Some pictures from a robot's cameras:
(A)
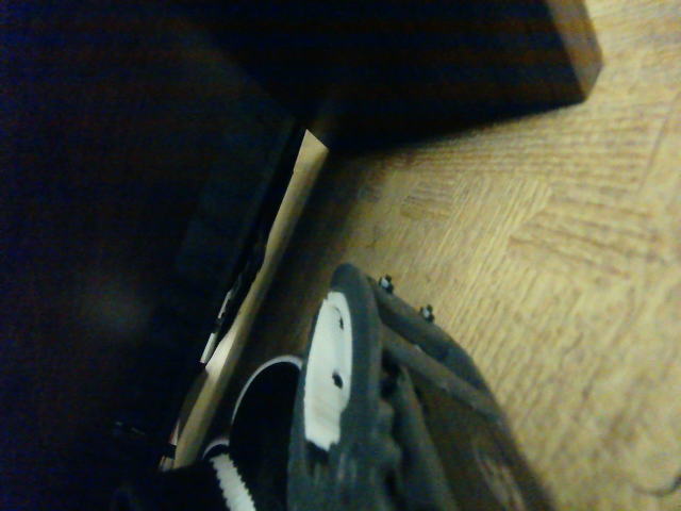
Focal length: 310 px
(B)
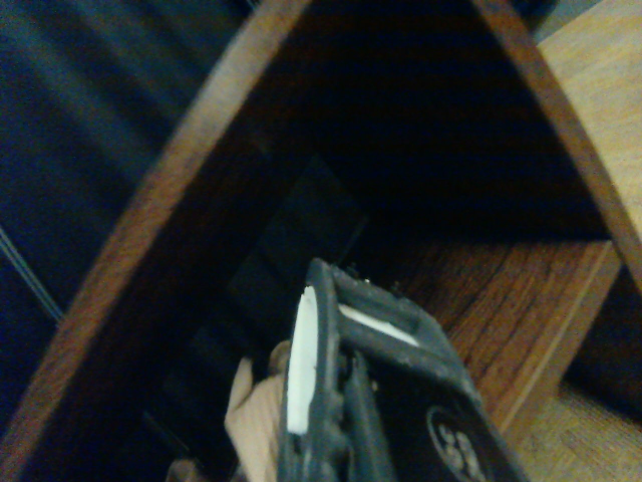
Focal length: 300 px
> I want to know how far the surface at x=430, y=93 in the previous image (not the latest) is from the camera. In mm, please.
roughly 112 mm
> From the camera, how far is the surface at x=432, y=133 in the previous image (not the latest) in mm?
roughly 134 mm
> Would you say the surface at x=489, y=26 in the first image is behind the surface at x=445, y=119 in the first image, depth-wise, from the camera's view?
no
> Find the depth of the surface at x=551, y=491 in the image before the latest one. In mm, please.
roughly 51 mm
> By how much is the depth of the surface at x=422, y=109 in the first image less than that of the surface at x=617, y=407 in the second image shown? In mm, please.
53 mm
